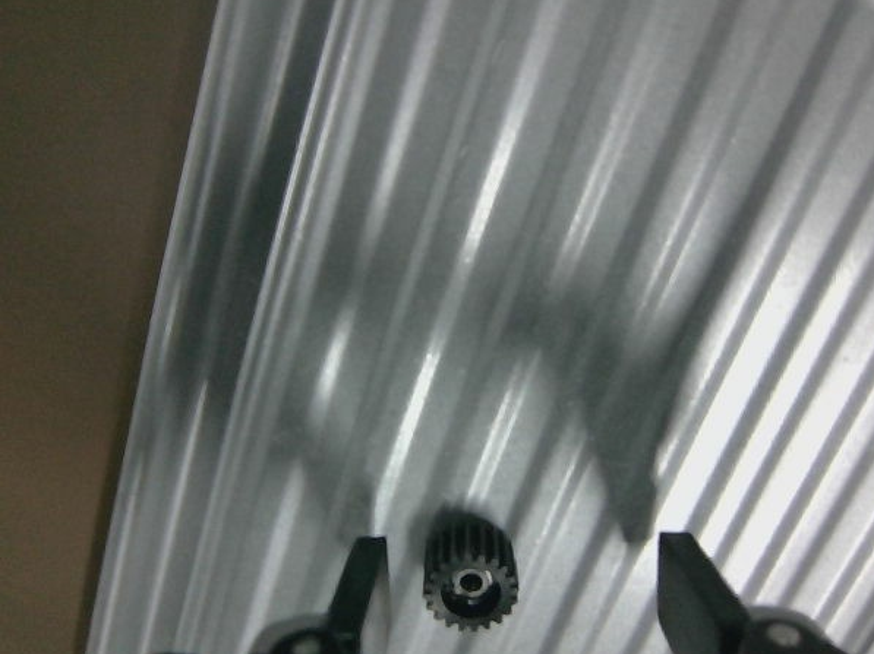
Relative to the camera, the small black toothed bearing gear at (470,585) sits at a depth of 6.0 inches.
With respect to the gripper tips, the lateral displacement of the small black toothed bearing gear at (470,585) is 0.5 inches left.
